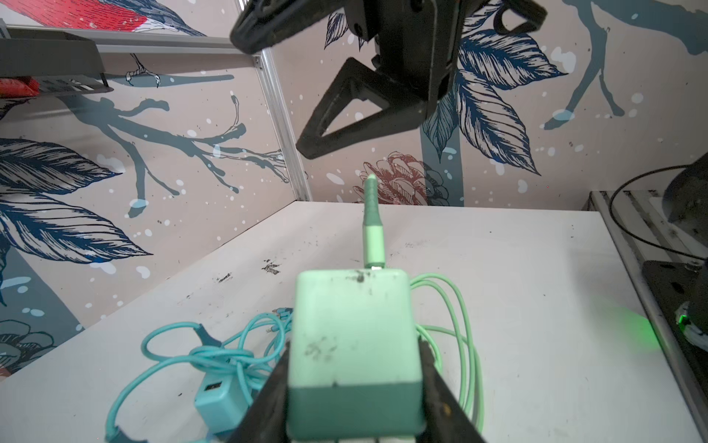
From the camera, how far is the spot at [93, 371]?
A: 33 centimetres
B: 8 centimetres
C: 4 centimetres
D: 16 centimetres
Answer:
A
How far into the scene is the bench at pixel [537, 306], counting from the camera?
A: 52 centimetres
B: 27 centimetres
C: 100 centimetres
Answer:
B
Give me the depth of the spot at [102, 215].
A: 47 centimetres
B: 201 centimetres
C: 416 centimetres
D: 97 centimetres
Answer:
A
the depth at the mint-green plug at pixel [354, 329]?
A: 8 centimetres
B: 14 centimetres
Answer:
A
Determine whether the spot at [313, 296] is located at a distance greater than 10 centimetres from the camera.
A: Yes
B: No
Answer:
B
What depth does the camera see the spot at [154, 117] at?
A: 108 centimetres
B: 53 centimetres
Answer:
B
